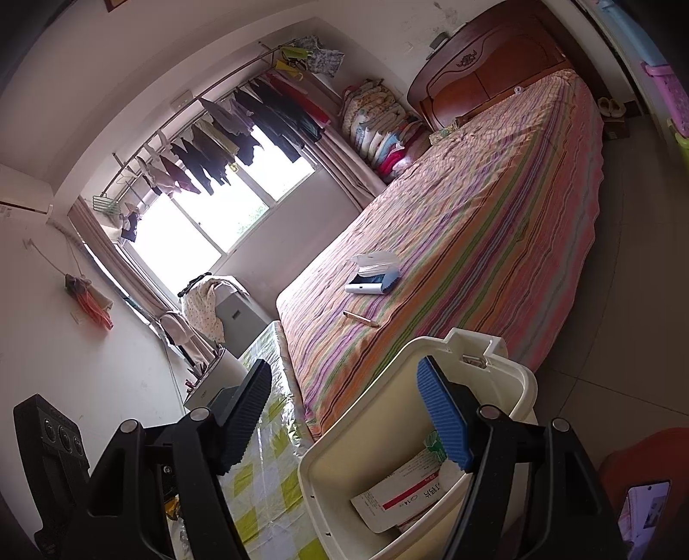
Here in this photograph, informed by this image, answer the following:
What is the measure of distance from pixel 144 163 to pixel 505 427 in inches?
101.15

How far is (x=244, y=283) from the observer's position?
8.996 ft

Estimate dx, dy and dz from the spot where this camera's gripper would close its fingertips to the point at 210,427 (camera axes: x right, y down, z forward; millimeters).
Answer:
(-45, 7, -59)

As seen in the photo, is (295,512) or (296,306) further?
(296,306)

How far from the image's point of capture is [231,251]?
2669 mm

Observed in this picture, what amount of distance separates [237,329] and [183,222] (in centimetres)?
143.5

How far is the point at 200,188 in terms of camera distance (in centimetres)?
233.2

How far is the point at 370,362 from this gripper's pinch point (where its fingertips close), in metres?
0.249

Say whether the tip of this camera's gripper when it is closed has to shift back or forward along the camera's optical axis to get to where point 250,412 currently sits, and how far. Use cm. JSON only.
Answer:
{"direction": "back", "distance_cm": 3.9}

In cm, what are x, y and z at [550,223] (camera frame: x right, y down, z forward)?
(46.6, -15.8, 45.3)

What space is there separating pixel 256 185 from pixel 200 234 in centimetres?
83.7

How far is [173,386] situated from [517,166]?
183.3 cm

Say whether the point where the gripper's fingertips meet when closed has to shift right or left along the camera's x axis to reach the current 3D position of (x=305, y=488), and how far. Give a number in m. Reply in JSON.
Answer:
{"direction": "left", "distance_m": 0.042}

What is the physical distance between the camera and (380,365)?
1.198 feet

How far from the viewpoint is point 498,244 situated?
16.53 inches

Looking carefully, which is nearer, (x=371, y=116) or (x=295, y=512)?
(x=295, y=512)

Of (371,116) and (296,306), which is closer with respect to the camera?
(296,306)

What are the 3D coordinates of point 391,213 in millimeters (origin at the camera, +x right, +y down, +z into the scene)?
(178, -302, 965)

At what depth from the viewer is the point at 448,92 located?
1.591 meters

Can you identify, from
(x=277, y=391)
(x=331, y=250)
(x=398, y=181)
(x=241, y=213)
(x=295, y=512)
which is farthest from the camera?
(x=241, y=213)

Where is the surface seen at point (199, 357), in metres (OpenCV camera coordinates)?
(-1.071, 0.476, 1.709)

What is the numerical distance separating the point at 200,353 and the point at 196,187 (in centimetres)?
163.5

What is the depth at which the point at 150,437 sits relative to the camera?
0.204 feet

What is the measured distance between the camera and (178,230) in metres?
2.478

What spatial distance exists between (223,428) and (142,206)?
112.50 inches

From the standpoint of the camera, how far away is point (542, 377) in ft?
1.663

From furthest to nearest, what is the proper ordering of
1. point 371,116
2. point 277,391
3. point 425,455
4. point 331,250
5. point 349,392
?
point 371,116, point 331,250, point 277,391, point 349,392, point 425,455
